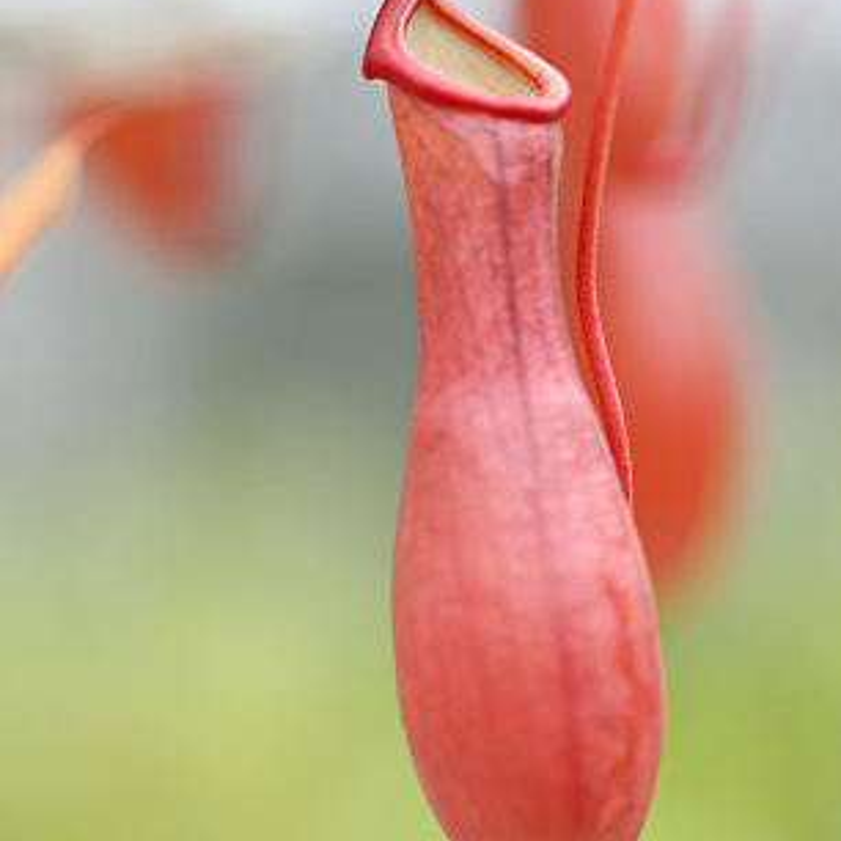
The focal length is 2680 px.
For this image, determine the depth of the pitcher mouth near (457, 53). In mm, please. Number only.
183
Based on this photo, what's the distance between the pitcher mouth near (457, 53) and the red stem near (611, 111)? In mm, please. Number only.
11
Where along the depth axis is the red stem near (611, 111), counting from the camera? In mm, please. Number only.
181
